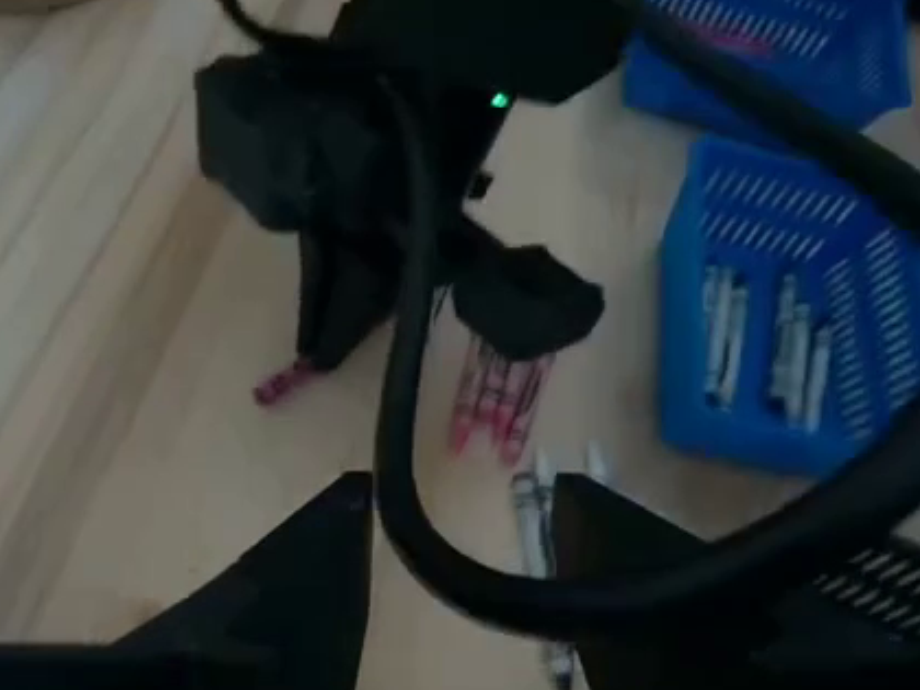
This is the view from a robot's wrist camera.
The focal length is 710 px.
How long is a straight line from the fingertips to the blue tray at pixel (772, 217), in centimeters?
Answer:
about 32.9 centimeters
